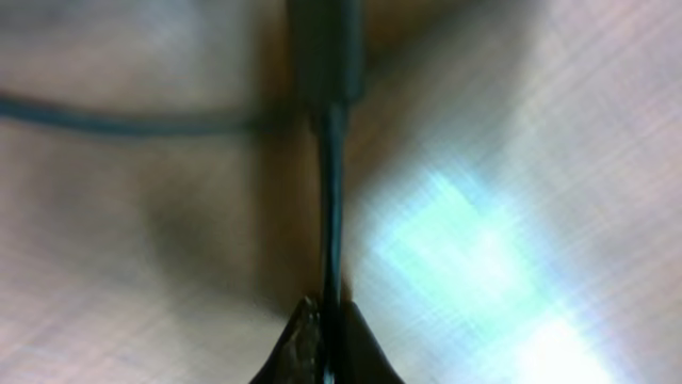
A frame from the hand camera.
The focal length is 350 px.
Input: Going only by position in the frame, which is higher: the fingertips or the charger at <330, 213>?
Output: The charger at <330, 213>.
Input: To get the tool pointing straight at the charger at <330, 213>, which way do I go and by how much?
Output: Left 1 mm; up 31 mm.
